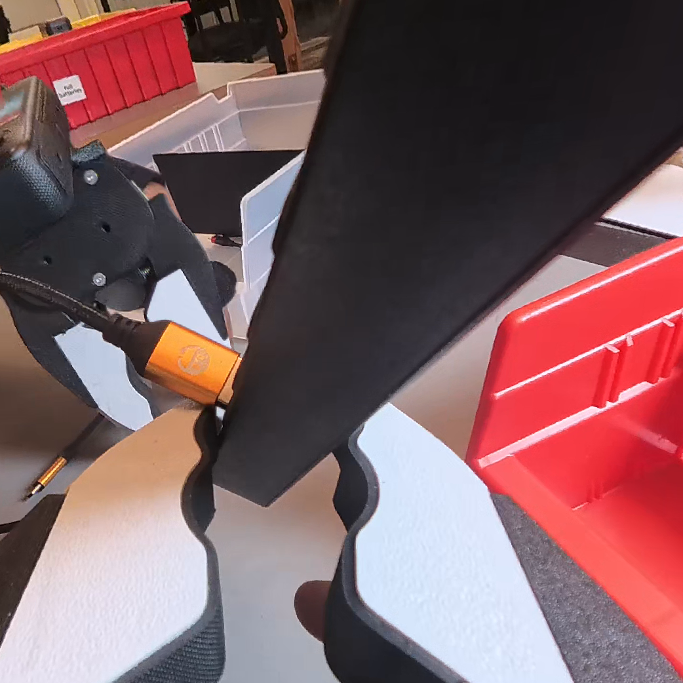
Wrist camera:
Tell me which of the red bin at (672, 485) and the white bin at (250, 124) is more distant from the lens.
the white bin
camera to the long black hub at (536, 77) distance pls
4.8 cm
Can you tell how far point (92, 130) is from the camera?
80.5 cm
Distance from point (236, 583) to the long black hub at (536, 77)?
21.9 cm
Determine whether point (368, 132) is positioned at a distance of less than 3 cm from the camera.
no
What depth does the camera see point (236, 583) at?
21.5 cm
